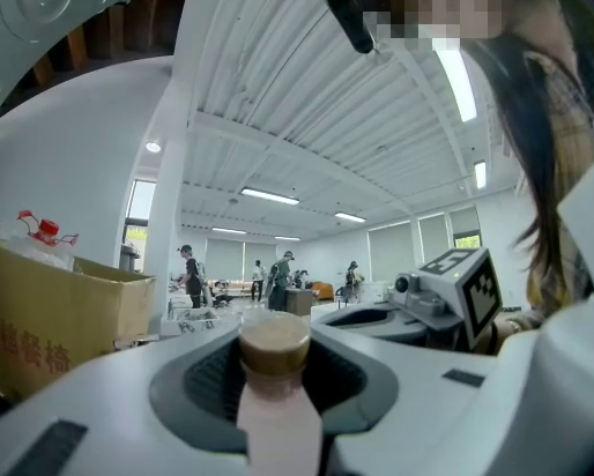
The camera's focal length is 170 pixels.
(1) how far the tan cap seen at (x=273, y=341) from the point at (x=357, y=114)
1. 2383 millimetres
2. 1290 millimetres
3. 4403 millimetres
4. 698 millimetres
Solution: 1.
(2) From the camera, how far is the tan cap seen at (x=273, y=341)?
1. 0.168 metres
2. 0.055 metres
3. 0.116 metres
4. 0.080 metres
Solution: 4.
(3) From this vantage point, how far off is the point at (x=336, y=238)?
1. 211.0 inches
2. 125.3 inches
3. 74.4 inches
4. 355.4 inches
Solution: 1.
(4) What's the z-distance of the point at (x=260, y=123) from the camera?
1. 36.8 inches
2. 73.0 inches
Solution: 2.
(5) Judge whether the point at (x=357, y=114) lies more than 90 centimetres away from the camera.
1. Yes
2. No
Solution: 1.
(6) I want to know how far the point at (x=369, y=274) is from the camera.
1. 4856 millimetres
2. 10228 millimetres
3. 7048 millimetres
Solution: 1.
